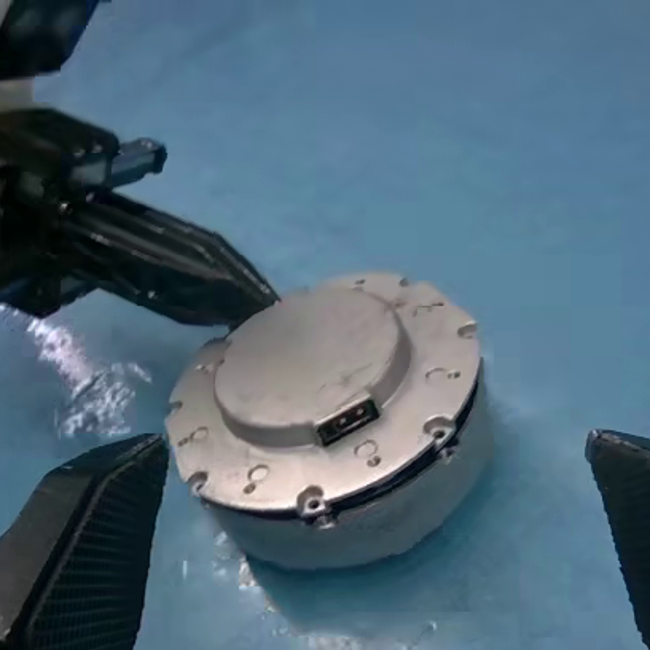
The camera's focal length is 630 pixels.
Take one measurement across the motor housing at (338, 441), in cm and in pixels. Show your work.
Physical span ≈ 8.0 cm
Edge pixels: (298, 290), (370, 561)
Apparent span = sqrt((370 - 298)^2 + (561 - 290)^2) = 280 px
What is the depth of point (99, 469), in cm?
8.1
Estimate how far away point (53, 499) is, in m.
0.075
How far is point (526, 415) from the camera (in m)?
0.198
